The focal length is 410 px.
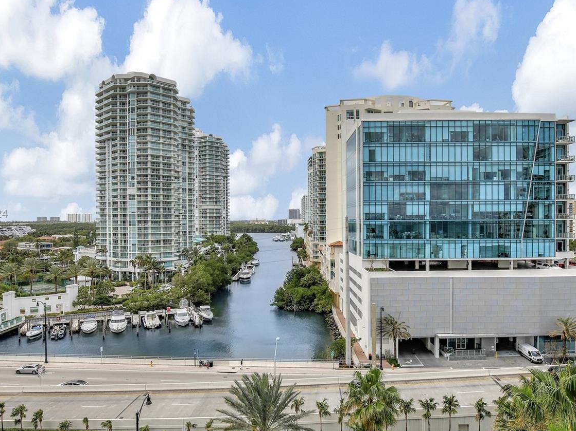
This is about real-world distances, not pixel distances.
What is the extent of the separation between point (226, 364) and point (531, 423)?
29717 mm

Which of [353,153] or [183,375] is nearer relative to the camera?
[183,375]

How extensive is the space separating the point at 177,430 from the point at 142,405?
11.1 feet

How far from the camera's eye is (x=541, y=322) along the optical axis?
42.1 metres

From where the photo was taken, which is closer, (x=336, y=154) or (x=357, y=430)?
(x=357, y=430)

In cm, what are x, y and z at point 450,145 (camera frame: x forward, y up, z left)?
(4538, 749, -1707)

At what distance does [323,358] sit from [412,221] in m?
17.8

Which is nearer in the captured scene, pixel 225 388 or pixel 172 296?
pixel 225 388

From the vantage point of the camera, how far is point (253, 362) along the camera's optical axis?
128 ft

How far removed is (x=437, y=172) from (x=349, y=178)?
11502mm

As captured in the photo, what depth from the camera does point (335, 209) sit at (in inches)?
2951

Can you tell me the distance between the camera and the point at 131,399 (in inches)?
1131

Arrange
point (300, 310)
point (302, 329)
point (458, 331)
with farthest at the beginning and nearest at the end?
point (300, 310)
point (302, 329)
point (458, 331)

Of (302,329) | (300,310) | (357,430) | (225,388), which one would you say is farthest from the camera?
(300,310)

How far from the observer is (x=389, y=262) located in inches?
1912

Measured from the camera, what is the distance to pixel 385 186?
45967 mm

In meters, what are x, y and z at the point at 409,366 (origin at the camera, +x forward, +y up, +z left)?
(38.46, -13.72, -10.94)

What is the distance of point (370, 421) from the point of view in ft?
49.9

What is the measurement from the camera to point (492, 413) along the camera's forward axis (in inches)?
1017

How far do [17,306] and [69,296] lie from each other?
7.72 m

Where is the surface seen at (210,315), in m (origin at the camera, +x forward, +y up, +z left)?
(66.39, -16.28, 12.77)

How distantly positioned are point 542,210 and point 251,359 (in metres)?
34.6

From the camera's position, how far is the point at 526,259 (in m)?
46.9
